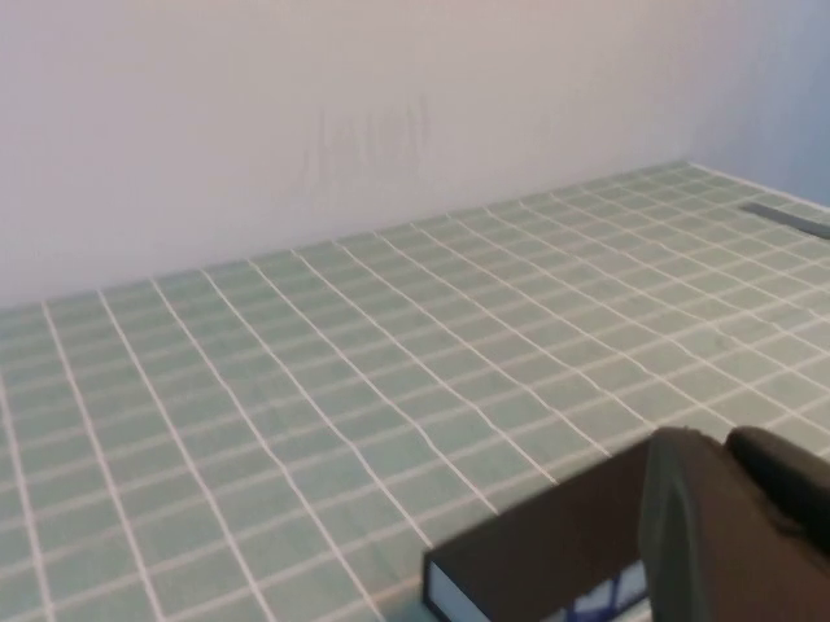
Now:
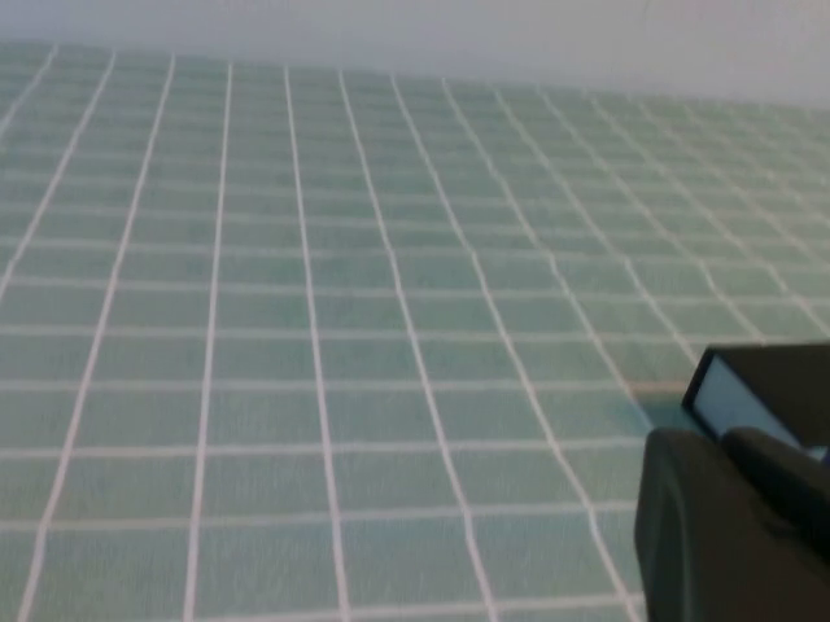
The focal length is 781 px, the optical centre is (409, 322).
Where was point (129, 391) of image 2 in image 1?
out of view
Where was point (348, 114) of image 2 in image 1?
[61, 360]
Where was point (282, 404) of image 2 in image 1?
out of view
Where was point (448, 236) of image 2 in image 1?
[186, 482]
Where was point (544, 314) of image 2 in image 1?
[288, 543]
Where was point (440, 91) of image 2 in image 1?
[153, 297]
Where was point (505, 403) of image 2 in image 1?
out of view
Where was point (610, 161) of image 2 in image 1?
[326, 330]
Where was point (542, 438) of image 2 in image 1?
out of view
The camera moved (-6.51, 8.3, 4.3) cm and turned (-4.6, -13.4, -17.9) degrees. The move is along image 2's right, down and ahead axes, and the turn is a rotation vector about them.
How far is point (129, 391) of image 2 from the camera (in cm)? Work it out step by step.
Same point in image 1: out of view, so can't triangulate
Depth by eye ≈ 32.6 cm
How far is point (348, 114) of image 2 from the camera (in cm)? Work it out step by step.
Same point in image 1: (61, 360)
Lens distortion: small
With the camera's turn undone = (61, 360) rotated by (4.6, 13.4, 17.9) degrees = (273, 223)
Parallax in y = 223 - 114 = 109 px
Pixels from centre = 223 - 322 = -99 px
Depth = (focal length × move down - pixels from centre × move ahead) / parallax = (781 × 8.3 - (-99) × 4.3) / 109 = (6482.3 - (-425.7)) / 109 = 6908 / 109 = 63.4 cm
